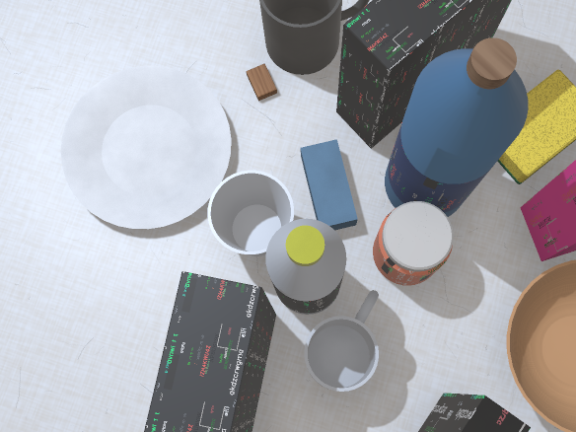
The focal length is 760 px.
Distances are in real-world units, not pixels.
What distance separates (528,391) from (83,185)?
0.492m

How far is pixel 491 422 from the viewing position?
1.858ft

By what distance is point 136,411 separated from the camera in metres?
0.762

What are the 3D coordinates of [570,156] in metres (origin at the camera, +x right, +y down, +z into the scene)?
(0.301, -0.064, 0.804)

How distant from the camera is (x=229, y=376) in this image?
1.793 ft

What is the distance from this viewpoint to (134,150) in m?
0.818

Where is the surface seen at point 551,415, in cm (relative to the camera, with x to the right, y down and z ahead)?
(24.7, 18.7, 70.7)

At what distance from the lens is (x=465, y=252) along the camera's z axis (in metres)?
0.786

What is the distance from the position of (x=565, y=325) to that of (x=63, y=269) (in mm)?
519

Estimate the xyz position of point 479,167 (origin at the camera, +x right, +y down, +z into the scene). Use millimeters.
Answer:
(152, -39, 599)

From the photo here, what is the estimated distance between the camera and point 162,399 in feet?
1.786

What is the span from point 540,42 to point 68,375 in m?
0.615

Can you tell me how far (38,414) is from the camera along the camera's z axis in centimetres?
76.4

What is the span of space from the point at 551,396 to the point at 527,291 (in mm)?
112

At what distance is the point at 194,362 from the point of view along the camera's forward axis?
1.803 feet

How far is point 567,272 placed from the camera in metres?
0.736
